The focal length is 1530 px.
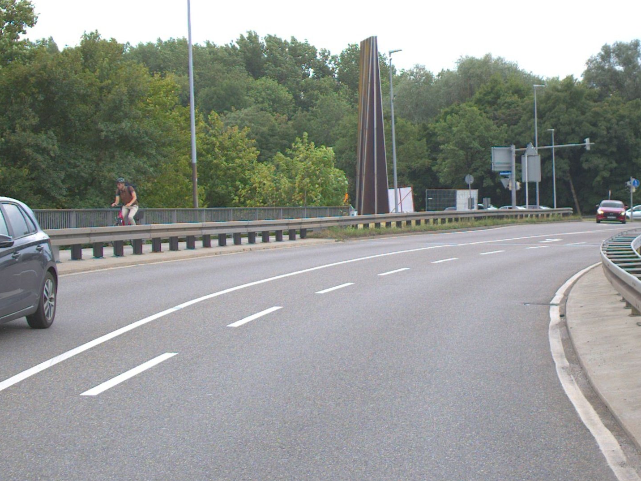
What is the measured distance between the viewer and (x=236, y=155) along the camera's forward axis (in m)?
61.3

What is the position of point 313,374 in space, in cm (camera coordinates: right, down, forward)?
(-6, 110, 1269)

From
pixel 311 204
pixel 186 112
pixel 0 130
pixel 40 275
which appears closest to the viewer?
pixel 40 275

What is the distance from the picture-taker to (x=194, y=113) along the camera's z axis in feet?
165

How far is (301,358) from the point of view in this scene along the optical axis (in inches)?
548

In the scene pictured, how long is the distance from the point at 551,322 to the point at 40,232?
20.3 ft

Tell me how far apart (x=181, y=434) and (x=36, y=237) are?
6113 mm

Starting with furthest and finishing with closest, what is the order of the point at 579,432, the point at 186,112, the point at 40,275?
the point at 186,112 → the point at 40,275 → the point at 579,432

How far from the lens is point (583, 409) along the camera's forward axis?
10921mm

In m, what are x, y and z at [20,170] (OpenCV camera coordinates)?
(-8.69, -2.01, 44.48)

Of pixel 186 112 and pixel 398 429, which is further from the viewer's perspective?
pixel 186 112

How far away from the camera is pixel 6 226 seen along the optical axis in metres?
15.3

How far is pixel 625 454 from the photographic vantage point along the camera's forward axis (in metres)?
8.99

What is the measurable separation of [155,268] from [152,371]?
1542cm

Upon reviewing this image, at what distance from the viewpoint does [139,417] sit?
10.2m

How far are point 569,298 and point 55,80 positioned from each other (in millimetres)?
27021

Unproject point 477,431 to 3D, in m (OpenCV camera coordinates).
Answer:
(1.02, 1.23, 9.96)

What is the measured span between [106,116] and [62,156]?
226 centimetres

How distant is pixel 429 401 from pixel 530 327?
6.53 meters

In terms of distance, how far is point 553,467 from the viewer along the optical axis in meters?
8.73

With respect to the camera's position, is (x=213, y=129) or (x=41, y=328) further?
(x=213, y=129)

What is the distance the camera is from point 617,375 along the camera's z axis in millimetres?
12521

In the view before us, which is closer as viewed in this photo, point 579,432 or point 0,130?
point 579,432
